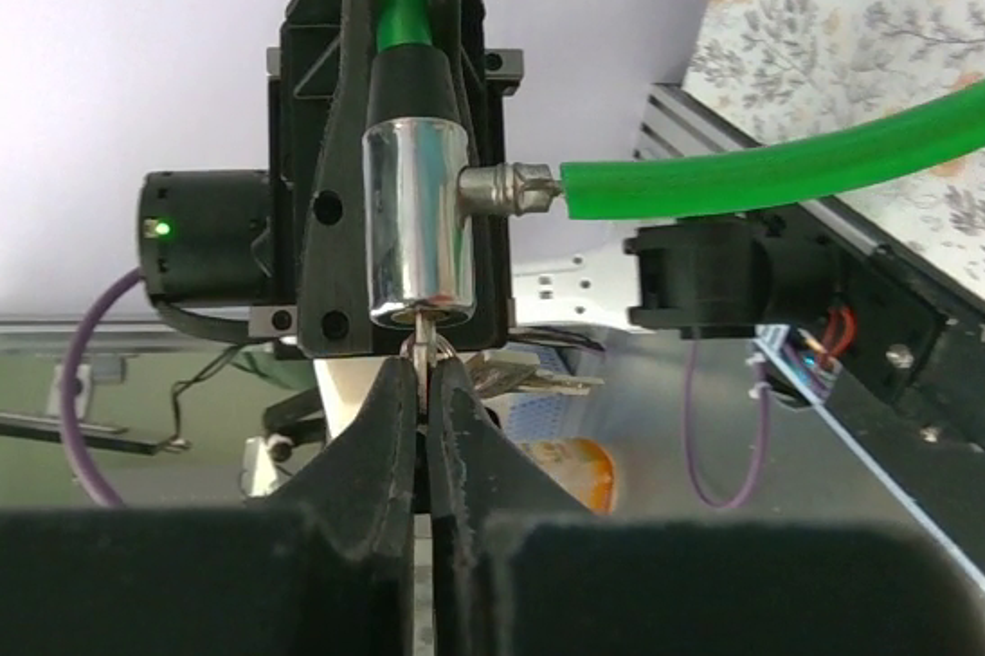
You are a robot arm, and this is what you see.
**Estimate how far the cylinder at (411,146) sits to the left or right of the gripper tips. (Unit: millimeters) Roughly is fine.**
3 millimetres to the left.

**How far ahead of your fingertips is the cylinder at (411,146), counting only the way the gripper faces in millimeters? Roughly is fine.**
About 35 millimetres.

